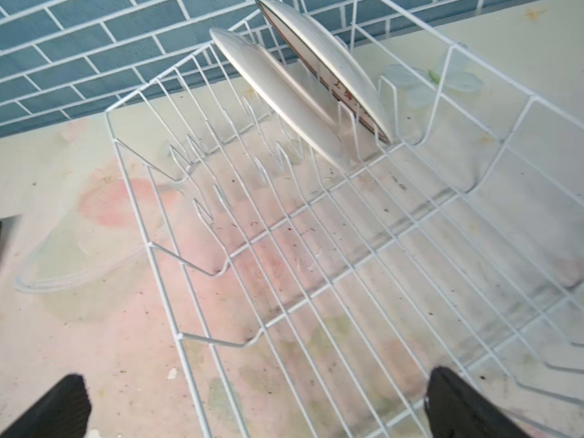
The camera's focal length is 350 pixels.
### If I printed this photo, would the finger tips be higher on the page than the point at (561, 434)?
Yes.

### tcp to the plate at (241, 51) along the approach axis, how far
26 cm.

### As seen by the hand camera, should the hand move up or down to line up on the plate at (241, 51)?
Camera frame says up.

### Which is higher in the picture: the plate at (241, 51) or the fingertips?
The plate at (241, 51) is higher in the picture.

